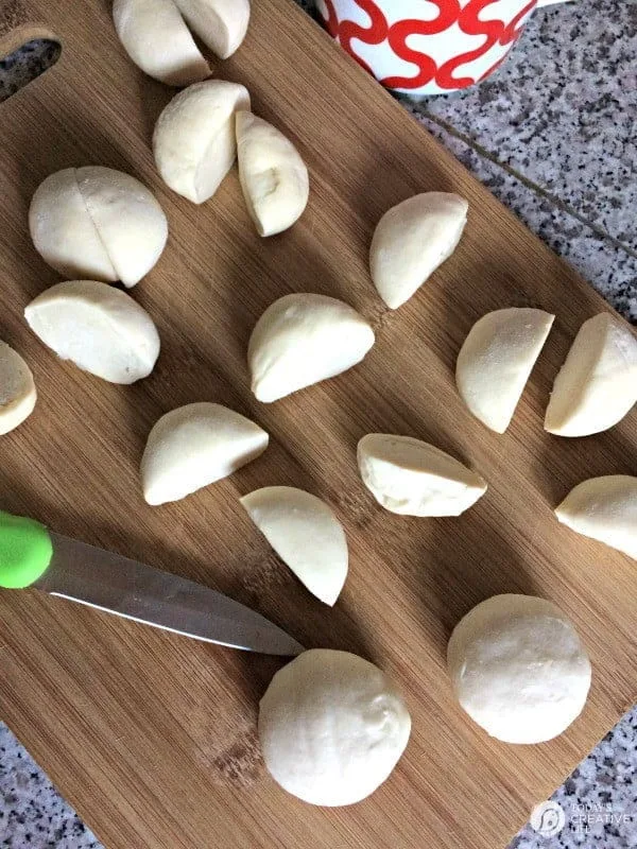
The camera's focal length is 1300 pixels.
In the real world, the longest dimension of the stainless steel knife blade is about 0.09 m.
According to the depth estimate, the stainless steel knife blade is 0.44 m from the camera.
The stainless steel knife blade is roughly 0.02 m across.
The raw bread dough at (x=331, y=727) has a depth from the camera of 0.42 m.
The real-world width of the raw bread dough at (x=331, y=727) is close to 0.05 m.
